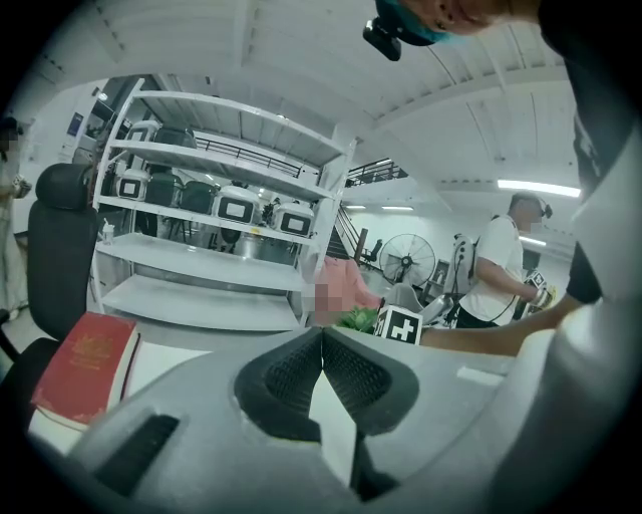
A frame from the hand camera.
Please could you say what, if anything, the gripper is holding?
Nothing that can be seen
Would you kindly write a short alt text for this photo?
A fisheye wrist-camera view of a bright workshop with a white metal shelving unit, a red book, a black chair and several people.
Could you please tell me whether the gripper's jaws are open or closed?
The black jaws appear closed or nearly so, with their far tips meeting.
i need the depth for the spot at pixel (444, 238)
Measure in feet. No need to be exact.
Close to 12 feet.
